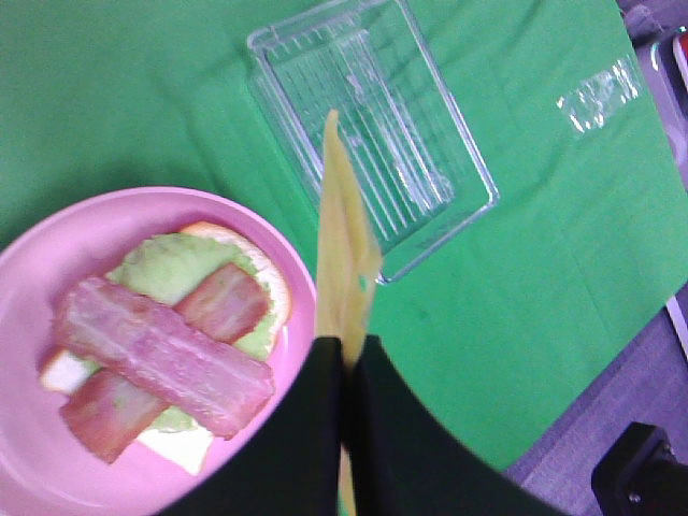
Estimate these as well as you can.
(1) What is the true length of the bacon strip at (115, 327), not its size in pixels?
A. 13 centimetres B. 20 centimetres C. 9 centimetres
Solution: A
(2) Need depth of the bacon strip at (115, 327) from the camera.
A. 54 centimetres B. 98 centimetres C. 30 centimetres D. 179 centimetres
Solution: C
